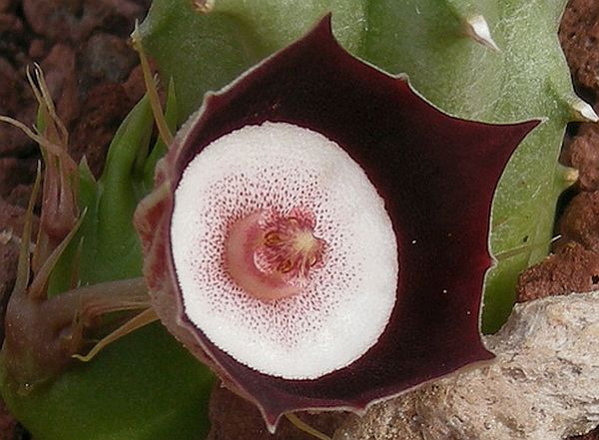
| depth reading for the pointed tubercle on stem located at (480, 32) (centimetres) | 9.5 |
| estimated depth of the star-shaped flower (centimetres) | 10.2 |
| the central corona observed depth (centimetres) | 9.9 |
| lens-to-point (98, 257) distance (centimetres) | 10.9 |
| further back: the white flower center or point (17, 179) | point (17, 179) |
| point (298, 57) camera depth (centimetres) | 9.2 |
